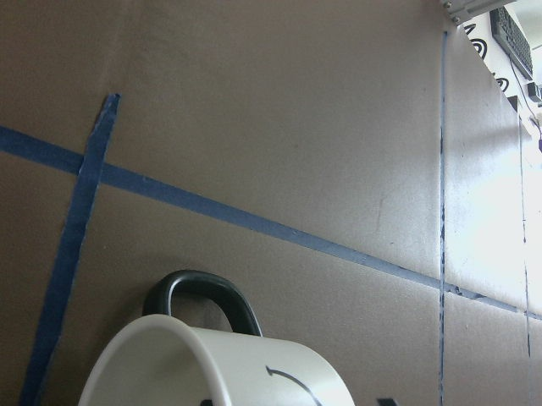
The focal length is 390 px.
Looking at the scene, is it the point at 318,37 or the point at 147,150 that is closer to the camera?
the point at 147,150

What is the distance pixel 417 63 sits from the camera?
463mm

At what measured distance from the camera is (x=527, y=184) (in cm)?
81.7

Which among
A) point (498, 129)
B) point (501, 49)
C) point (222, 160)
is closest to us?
point (222, 160)

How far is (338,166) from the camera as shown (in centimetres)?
32.3

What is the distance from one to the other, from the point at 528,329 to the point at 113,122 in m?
0.790

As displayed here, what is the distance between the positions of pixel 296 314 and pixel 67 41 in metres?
0.206

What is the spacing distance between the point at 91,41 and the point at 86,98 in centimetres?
2.9

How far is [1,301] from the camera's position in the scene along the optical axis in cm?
15.0

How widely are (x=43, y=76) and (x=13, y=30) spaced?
0.068ft

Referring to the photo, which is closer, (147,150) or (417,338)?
(147,150)

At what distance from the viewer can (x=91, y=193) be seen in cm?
17.8

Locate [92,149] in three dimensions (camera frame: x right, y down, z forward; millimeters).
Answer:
(-82, -26, 181)

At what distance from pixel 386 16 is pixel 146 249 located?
1.191ft

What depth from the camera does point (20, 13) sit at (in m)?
0.165

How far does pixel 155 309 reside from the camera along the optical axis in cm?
17.6

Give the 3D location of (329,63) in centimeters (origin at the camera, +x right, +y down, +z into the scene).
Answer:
(4.8, -11.9, 32.9)

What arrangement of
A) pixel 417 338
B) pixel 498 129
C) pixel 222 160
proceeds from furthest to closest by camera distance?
pixel 498 129, pixel 417 338, pixel 222 160

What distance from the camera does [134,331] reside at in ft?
0.499

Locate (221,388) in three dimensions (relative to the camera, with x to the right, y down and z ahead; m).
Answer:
(-0.016, 0.058, 0.124)

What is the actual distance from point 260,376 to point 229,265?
0.095 metres

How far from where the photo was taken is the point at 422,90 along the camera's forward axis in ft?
1.526

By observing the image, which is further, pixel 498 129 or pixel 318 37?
pixel 498 129
